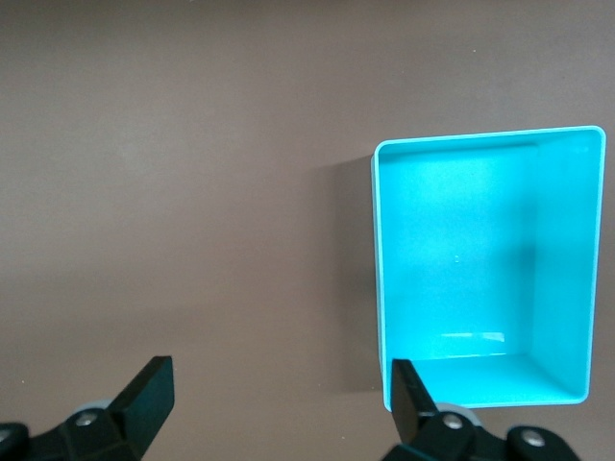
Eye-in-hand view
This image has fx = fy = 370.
Where is the turquoise bin at pixel <487, 218> relative to my fingertips, in my own frame?
[A] left: 25.4 centimeters; up: 3.9 centimeters; forward: 33.9 centimeters
[B] right: 25.4 centimeters; down: 3.9 centimeters; forward: 33.9 centimeters
[C] left: 25.4 centimeters; down: 3.9 centimeters; forward: 33.9 centimeters
[D] right: 25.4 centimeters; up: 3.9 centimeters; forward: 33.9 centimeters
D

